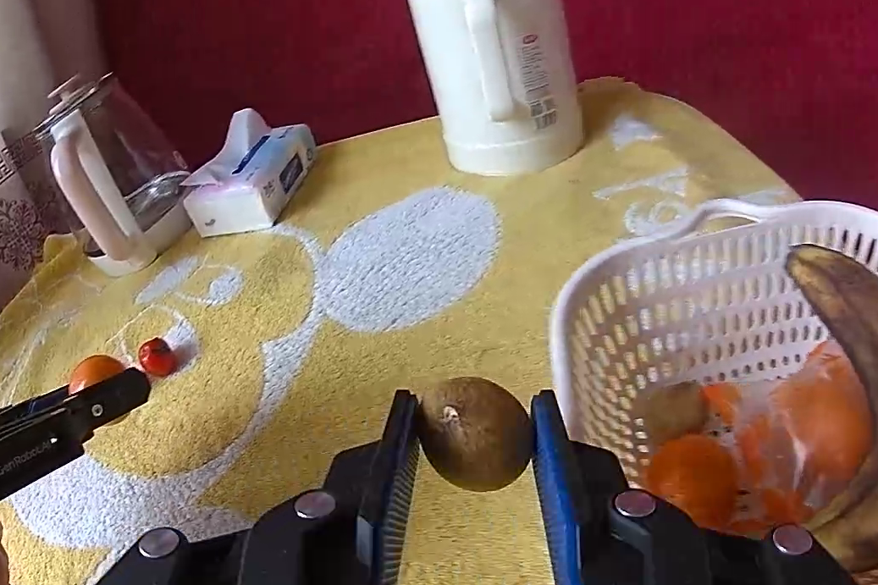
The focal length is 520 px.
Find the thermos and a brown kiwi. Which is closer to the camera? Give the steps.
Thermos: at (494, 36), depth ≈ 32.6 cm
Brown kiwi: at (477, 434), depth ≈ 11.2 cm
Compare the depths: 11.2 < 32.6
Closer: brown kiwi
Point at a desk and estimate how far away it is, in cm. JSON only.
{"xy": [392, 265], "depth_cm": 34.7}
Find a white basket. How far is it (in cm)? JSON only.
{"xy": [654, 290], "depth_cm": 20.6}
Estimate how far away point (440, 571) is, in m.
0.183
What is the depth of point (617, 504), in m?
0.077
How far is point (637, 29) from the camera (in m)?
0.801
